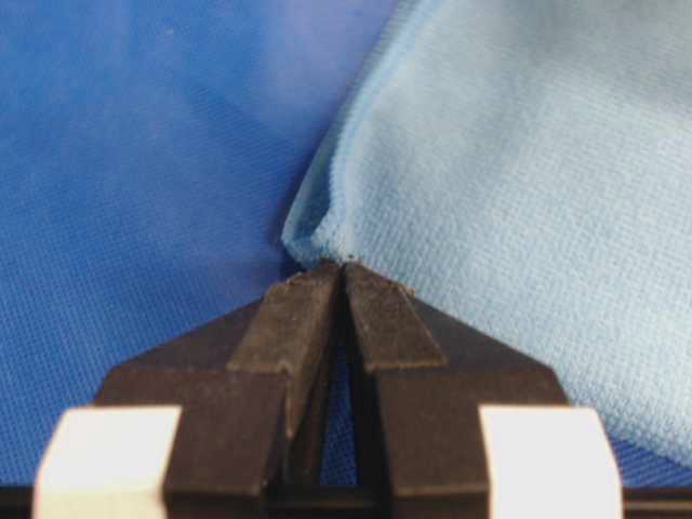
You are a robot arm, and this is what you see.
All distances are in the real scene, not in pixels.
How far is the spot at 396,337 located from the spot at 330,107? ~8.9 cm
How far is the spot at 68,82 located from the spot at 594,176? ~13.9 cm
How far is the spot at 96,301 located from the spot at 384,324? ~8.1 cm
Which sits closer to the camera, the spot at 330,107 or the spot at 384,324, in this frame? The spot at 384,324
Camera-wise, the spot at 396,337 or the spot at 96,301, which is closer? The spot at 396,337
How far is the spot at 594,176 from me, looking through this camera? ~16.5 cm
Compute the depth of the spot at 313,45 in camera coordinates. ~18.7 cm
